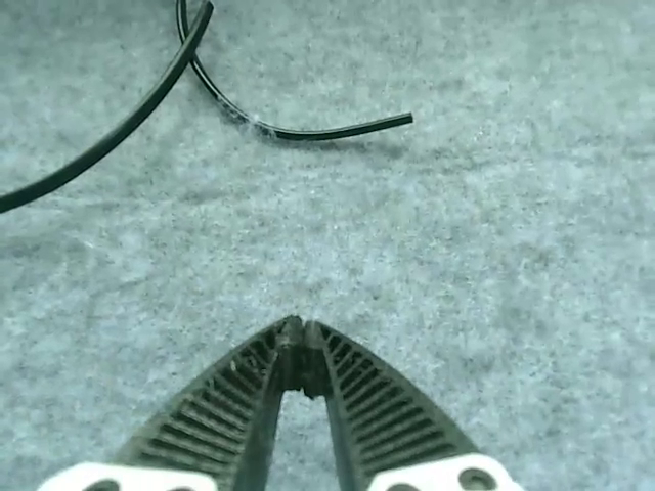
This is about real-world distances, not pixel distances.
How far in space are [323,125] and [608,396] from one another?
0.134 meters

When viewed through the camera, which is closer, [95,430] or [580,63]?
[95,430]

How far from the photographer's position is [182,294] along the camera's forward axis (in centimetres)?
15.7

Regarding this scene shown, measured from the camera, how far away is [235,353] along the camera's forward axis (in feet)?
0.337

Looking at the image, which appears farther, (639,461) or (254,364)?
(639,461)

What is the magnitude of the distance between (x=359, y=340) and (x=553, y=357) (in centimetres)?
6.1

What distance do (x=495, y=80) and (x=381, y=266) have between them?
0.092 meters

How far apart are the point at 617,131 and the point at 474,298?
88 mm

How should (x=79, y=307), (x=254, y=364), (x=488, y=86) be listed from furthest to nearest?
1. (x=488, y=86)
2. (x=79, y=307)
3. (x=254, y=364)

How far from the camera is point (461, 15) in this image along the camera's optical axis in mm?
198

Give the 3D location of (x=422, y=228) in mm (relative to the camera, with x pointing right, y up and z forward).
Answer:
(30, 6, 163)

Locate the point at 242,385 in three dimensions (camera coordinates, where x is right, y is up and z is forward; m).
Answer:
(-0.020, -0.028, 0.095)

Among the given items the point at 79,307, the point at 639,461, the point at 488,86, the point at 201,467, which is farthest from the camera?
the point at 488,86

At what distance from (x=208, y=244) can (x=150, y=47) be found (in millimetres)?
96

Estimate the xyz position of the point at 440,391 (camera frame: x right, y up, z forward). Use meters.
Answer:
(0.032, -0.045, 0.143)

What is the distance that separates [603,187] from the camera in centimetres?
16.7

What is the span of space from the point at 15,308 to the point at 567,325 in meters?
0.183

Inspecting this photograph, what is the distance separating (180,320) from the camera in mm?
153

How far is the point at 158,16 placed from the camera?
0.202 m

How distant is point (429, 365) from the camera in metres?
0.146

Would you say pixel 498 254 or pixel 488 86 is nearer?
pixel 498 254

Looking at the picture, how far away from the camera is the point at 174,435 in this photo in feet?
0.269

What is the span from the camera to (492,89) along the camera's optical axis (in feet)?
0.602
